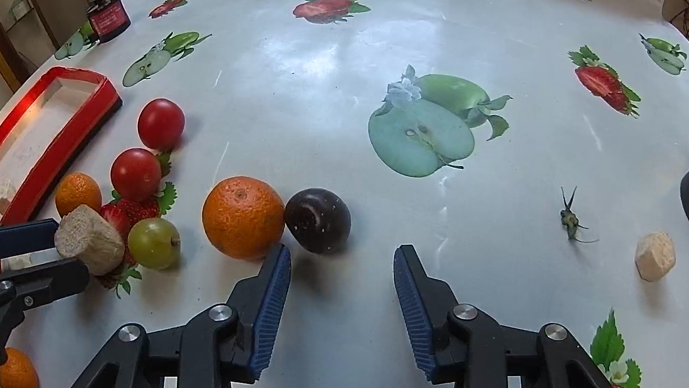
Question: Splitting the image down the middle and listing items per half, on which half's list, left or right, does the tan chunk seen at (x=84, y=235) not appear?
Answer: right

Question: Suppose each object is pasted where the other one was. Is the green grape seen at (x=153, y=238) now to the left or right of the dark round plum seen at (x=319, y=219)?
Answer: right

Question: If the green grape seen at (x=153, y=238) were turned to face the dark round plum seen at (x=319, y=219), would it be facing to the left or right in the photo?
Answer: right

